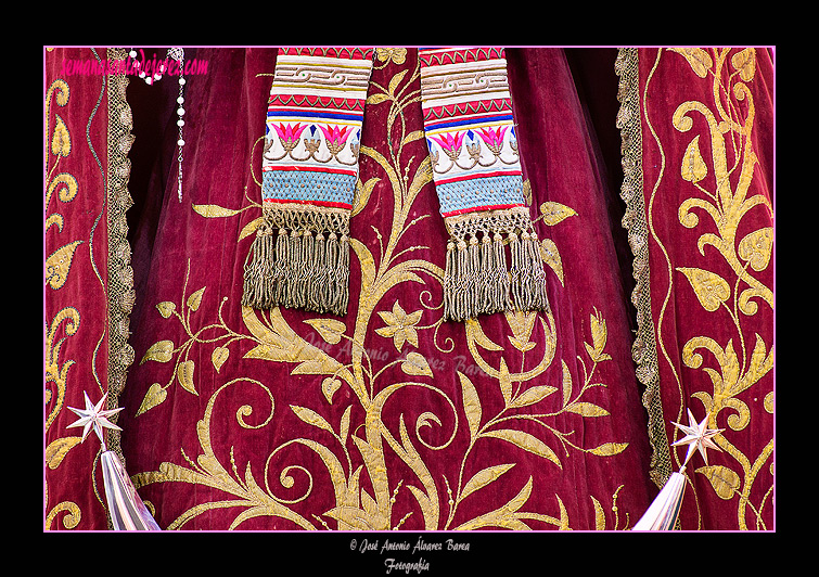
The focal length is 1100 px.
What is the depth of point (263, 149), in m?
1.36
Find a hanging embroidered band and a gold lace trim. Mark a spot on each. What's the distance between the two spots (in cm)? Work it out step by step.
Hanging embroidered band: pixel (480, 184), depth ≈ 131.8 cm
Gold lace trim: pixel (641, 256), depth ≈ 133.3 cm
Offset in the image plane ≈ 21.5 cm
Depth offset = 133.3 - 131.8 = 1.5 cm
Distance = √(offset in the image plane² + depth offset²) = √(21.5² + 1.5²) = 21.6 cm
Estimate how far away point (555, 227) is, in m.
1.35
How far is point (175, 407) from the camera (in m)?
1.33
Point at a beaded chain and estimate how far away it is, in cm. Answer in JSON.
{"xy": [180, 101], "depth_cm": 136.1}
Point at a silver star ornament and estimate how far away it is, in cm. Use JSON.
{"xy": [696, 437], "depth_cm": 127.4}
